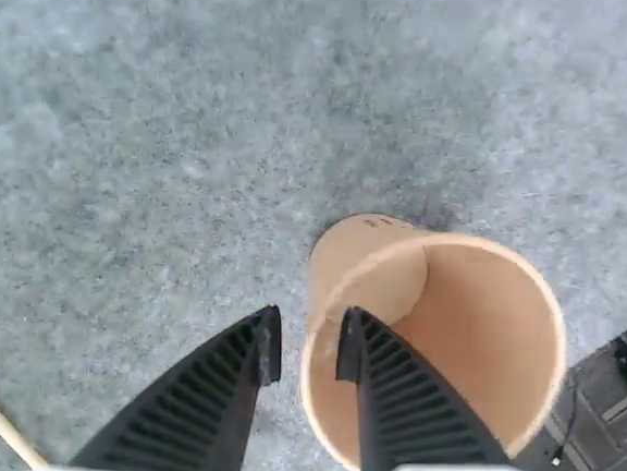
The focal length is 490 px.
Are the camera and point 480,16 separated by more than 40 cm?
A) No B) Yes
A
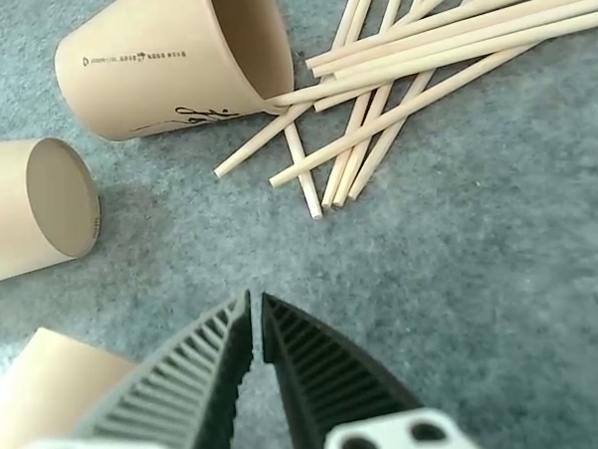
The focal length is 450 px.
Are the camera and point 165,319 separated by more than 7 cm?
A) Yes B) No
A
